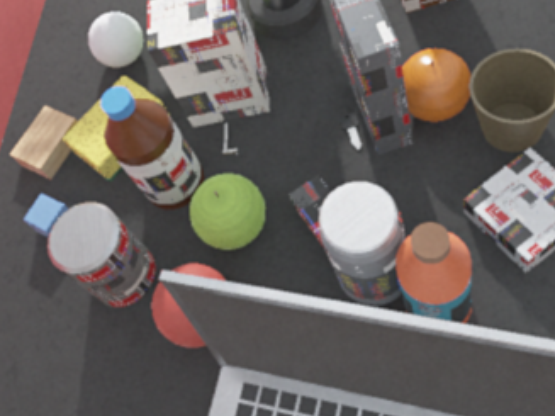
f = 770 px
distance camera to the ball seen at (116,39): 90.5 cm
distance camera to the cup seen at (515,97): 80.8 cm
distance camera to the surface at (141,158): 75.1 cm
